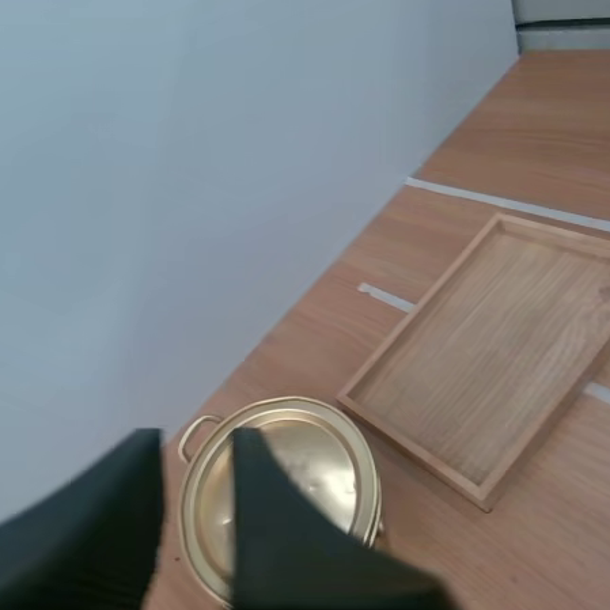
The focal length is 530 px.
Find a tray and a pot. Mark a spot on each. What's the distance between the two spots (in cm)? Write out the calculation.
Tray: at (503, 345), depth ≈ 47.1 cm
Pot: at (321, 461), depth ≈ 41.5 cm
Gap across the image ≈ 19.1 cm
Depth gap = 47.1 - 41.5 = 5.6 cm
Straight-line distance = √(gap across the image² + depth gap²) = √(19.1² + 5.6²) = 19.9 cm
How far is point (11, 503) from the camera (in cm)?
50.7
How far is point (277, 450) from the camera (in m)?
0.436
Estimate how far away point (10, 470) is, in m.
0.491
